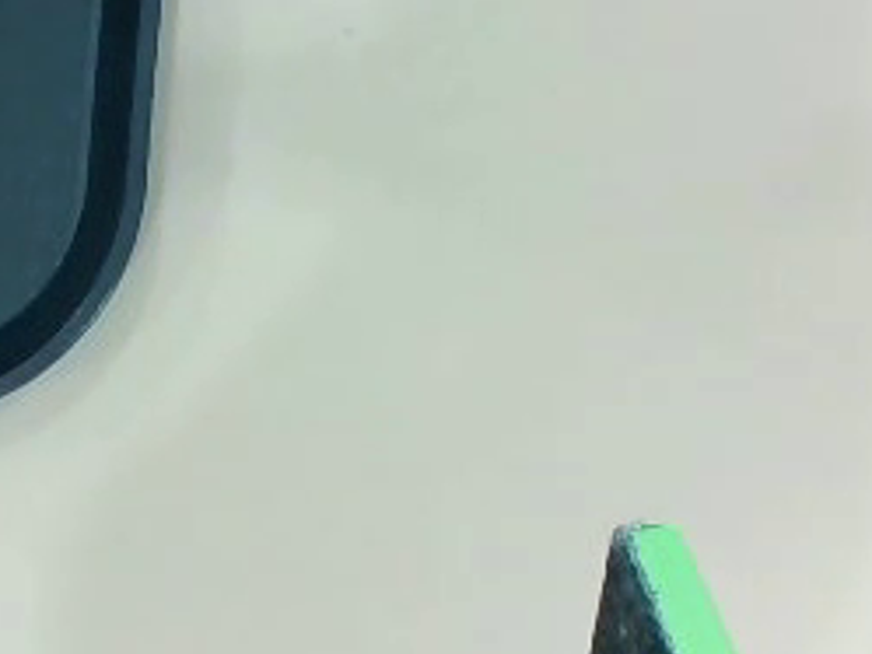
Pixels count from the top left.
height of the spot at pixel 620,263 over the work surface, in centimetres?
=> The spot at pixel 620,263 is 0.0 cm above the work surface.
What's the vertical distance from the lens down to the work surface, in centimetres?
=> The camera is 31.0 cm above the work surface.
